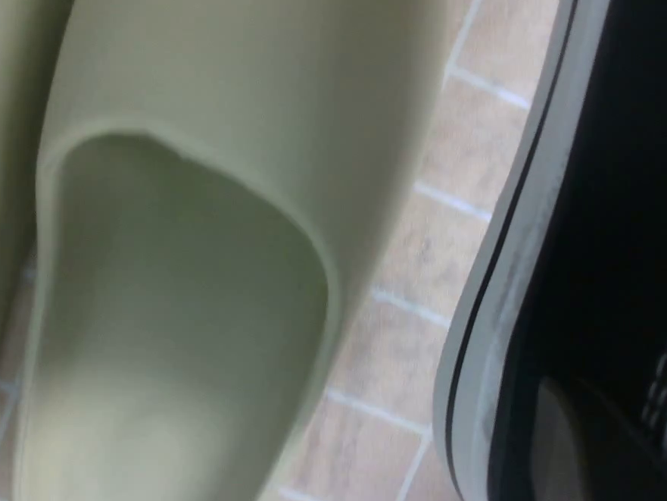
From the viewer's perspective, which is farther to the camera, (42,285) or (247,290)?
(247,290)

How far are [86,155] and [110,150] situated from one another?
17 millimetres

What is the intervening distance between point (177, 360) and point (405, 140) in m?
0.103

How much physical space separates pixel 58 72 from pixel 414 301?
144mm

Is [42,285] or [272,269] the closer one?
[42,285]

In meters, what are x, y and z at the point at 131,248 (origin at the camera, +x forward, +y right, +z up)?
(0.213, -0.063, 0.000)

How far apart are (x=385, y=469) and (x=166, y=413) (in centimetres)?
8.7

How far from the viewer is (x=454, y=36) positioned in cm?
24.2

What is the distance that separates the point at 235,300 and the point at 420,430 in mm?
89

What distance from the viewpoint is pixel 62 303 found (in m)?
0.197

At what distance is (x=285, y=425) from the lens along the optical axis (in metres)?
0.215

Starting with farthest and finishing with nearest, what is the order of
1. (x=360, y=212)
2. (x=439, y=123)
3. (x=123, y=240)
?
(x=439, y=123) > (x=123, y=240) > (x=360, y=212)

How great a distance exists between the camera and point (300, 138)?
165 mm

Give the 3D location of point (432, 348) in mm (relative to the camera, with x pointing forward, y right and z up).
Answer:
(256, 37, -36)

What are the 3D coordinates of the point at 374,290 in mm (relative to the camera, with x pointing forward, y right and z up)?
(250, 15, -15)

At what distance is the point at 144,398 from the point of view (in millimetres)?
226

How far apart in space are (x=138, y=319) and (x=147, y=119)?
8.7 centimetres

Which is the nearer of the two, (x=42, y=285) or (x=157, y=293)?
(x=42, y=285)

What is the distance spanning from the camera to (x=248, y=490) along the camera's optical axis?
0.221 meters

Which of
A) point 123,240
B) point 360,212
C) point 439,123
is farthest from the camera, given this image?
point 439,123

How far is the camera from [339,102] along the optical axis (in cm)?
17.4

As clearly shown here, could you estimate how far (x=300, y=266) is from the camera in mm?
220

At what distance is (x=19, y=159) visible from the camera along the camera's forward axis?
0.184m
